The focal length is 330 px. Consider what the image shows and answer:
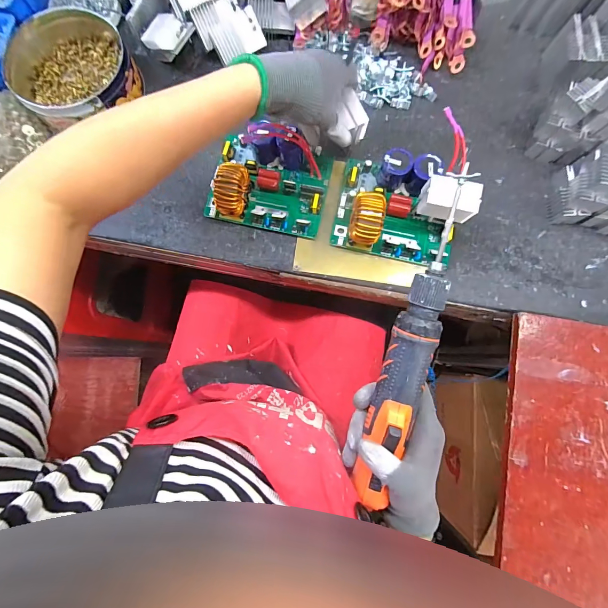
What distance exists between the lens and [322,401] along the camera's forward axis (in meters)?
0.524

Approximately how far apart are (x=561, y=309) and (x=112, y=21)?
721 millimetres

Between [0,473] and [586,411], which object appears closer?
[0,473]

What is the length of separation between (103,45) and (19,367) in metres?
0.487

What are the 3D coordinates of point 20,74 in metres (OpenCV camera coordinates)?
(-0.378, -0.305, 0.416)

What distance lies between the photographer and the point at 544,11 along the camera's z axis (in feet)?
1.463

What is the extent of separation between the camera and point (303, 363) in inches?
21.29

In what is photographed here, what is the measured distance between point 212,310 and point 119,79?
0.337 meters

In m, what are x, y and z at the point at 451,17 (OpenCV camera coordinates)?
(0.187, -0.365, 0.415)

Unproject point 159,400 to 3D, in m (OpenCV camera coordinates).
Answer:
(-0.227, 0.150, 0.504)

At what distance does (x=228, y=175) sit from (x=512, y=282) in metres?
0.371

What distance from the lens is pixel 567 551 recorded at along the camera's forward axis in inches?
14.25

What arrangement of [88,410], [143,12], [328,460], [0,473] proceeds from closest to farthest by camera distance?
[0,473] → [328,460] → [143,12] → [88,410]

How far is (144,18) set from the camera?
1.430ft

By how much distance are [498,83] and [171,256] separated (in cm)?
51.9

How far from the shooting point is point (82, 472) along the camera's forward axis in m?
0.188

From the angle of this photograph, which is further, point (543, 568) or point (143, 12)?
point (143, 12)

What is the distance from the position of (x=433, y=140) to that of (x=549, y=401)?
354 mm

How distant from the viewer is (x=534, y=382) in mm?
385

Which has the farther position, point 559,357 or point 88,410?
point 88,410

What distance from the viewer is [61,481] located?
0.175 meters

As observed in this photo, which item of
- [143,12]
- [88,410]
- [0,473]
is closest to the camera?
[0,473]

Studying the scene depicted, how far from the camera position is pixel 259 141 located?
39.2 centimetres
